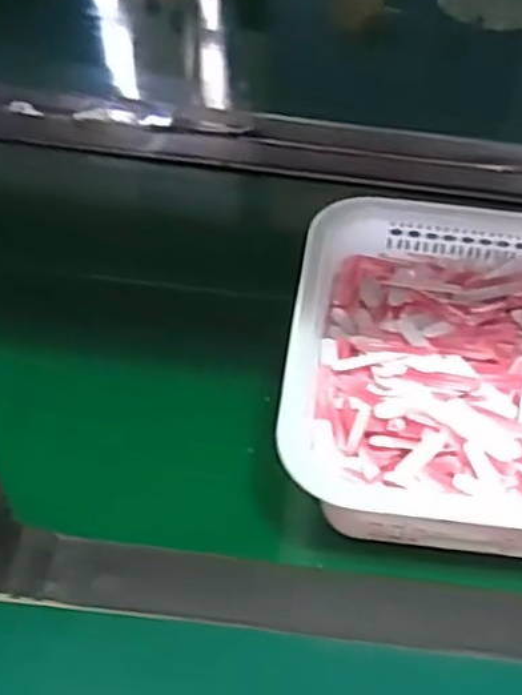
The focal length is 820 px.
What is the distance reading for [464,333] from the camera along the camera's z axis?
1.681ft

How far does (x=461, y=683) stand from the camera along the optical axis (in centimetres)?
42.5

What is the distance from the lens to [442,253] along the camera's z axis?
0.590 m

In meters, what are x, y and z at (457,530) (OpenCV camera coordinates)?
(0.112, 0.104, 0.446)

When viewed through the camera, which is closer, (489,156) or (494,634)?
(494,634)

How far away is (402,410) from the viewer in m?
0.474

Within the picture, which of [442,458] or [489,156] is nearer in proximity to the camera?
[442,458]

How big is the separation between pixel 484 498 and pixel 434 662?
99 mm

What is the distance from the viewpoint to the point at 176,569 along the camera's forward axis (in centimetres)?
48.0

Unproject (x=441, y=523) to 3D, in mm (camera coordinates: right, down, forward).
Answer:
(102, 100, 445)

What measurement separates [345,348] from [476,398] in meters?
0.095

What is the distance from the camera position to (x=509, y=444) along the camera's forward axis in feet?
1.462

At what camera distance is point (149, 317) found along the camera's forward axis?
2.697 feet

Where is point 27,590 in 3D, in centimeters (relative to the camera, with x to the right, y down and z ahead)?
(-12.8, 13.4, 45.0)

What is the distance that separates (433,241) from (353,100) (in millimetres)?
830

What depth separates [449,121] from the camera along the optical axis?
4.435ft

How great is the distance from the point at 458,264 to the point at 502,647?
0.275 m

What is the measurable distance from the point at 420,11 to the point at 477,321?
93.4cm

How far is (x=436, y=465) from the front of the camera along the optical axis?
1.451 ft

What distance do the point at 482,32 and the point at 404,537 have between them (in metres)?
1.049
